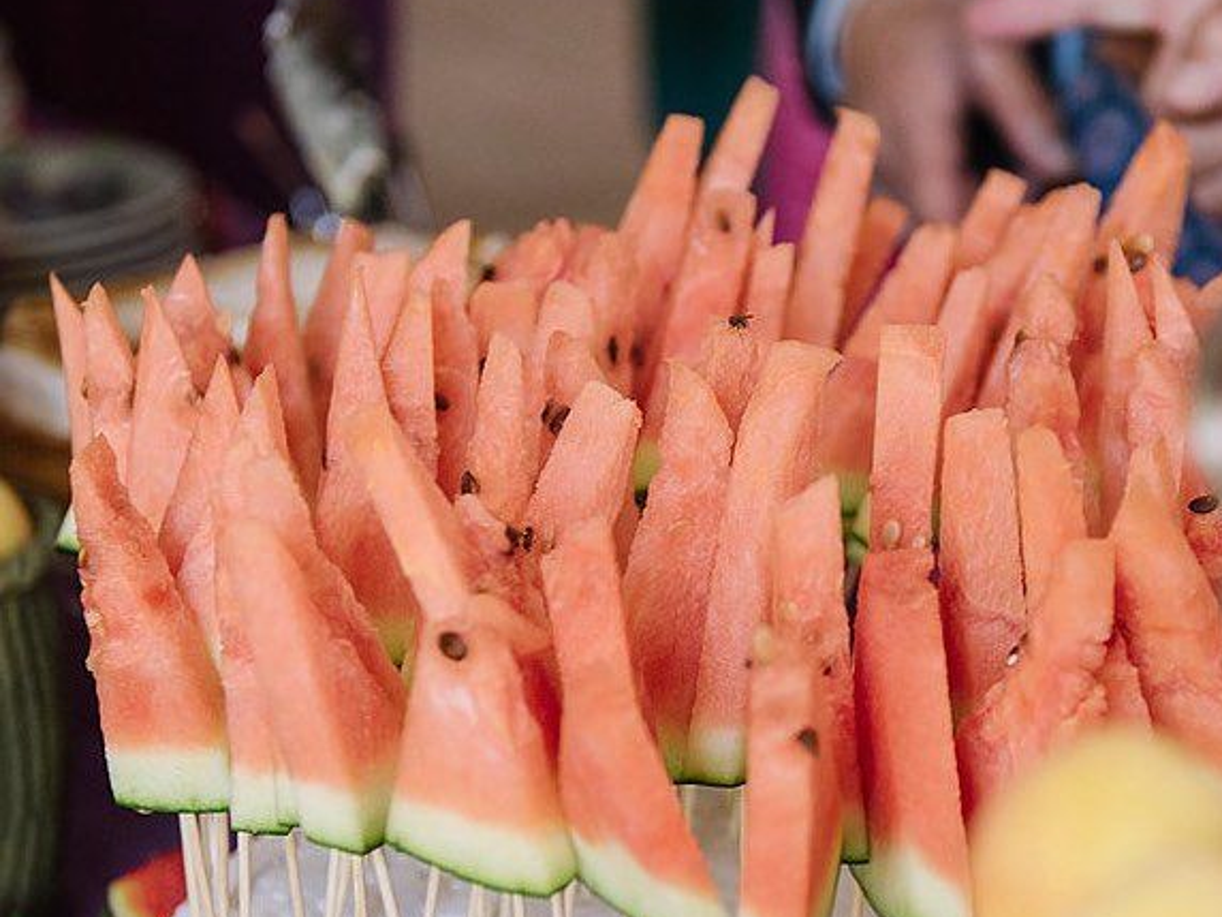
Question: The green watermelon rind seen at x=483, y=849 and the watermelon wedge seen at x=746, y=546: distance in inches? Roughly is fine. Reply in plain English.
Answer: Measured point to point, the green watermelon rind seen at x=483, y=849 and the watermelon wedge seen at x=746, y=546 are 4 inches apart.

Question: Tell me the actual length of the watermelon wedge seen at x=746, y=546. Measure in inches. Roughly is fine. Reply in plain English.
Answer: Judging from the image, the watermelon wedge seen at x=746, y=546 is about 4 inches long.

